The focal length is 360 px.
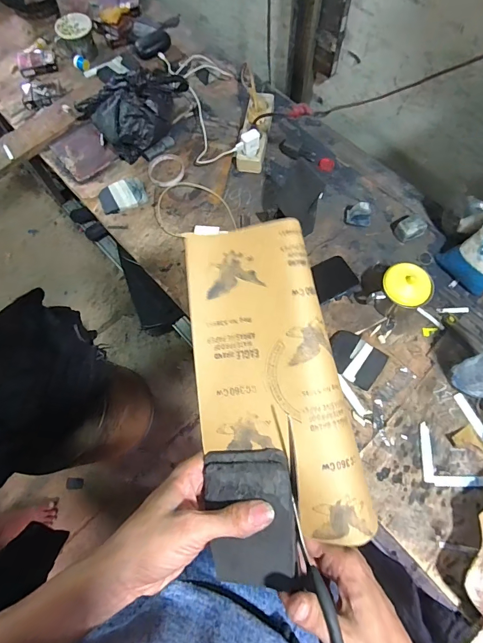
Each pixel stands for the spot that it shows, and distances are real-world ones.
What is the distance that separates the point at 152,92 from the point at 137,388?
855mm

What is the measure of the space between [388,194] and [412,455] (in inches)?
21.04

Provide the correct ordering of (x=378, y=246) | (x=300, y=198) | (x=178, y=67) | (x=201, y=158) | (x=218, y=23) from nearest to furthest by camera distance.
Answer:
(x=300, y=198), (x=378, y=246), (x=201, y=158), (x=178, y=67), (x=218, y=23)

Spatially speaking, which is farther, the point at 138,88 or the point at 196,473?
the point at 138,88

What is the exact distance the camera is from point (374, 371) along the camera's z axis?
0.656m

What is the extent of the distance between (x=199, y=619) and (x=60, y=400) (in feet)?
2.355

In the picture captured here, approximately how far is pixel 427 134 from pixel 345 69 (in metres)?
0.245

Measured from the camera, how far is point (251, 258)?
12.83 inches

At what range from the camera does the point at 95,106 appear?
31.00 inches

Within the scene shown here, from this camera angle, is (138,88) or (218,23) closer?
(138,88)

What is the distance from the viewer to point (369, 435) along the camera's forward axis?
2.071 feet

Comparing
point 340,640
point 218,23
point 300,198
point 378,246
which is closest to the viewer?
point 340,640

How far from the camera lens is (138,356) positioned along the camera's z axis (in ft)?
5.177

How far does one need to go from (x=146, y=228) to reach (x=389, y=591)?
1.450 meters

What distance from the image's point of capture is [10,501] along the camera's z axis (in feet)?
4.876

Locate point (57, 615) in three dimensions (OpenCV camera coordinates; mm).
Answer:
(-137, 219, 269)

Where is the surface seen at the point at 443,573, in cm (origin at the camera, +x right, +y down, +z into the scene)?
(31.4, 39.3, 57.1)

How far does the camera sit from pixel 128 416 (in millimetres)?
1176

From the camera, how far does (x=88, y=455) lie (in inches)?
42.52

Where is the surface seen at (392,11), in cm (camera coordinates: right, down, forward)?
(28.4, -58.3, 66.6)

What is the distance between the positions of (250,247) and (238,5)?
39.40 inches

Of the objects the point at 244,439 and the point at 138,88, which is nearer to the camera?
the point at 244,439

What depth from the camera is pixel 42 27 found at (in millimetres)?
998
